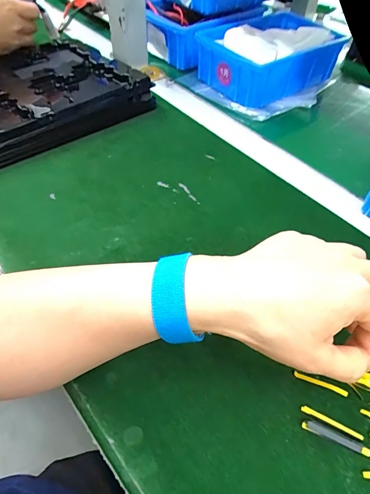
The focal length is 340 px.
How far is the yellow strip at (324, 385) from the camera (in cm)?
24.5
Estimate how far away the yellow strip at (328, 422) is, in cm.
22.9
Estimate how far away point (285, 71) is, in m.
0.486
